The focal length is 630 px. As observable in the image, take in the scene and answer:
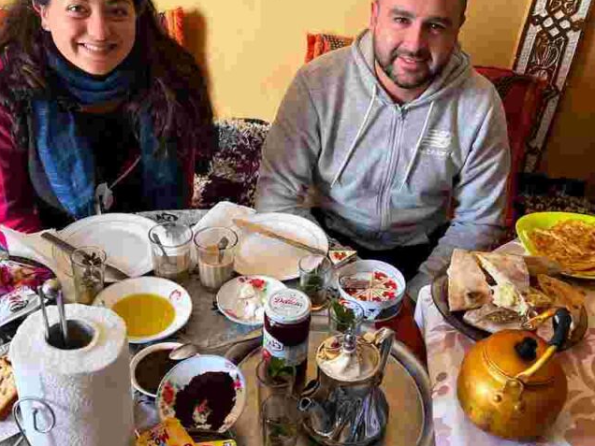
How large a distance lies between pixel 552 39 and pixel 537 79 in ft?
0.54

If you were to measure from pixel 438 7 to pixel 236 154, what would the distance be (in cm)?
134

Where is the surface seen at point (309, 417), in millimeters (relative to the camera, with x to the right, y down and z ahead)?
(18, 298, 952)

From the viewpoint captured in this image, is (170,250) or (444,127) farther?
(444,127)

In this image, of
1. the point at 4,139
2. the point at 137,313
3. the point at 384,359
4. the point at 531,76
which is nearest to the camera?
the point at 384,359

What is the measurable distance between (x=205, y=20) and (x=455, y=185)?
133 centimetres

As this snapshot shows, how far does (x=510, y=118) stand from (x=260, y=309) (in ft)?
4.86

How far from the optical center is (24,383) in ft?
2.35

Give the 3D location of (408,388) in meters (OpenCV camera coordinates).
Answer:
(0.19, 0.28, 1.06)

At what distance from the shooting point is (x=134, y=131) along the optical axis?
5.66ft

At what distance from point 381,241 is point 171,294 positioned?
2.52ft

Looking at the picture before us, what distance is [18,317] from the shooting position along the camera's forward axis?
3.44 ft

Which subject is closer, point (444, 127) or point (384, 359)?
point (384, 359)

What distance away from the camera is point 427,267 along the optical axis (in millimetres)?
1640

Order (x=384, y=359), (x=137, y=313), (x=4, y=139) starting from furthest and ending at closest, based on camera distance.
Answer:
(x=4, y=139), (x=137, y=313), (x=384, y=359)

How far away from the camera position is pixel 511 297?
1.02m

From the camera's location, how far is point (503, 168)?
1.67 m

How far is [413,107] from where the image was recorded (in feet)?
5.35

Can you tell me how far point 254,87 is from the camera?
2.67 metres

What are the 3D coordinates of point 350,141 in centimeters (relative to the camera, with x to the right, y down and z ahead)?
(14, -22, 169)

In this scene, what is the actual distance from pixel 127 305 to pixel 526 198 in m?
1.84

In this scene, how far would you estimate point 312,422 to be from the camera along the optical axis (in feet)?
3.12

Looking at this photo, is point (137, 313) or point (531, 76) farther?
point (531, 76)
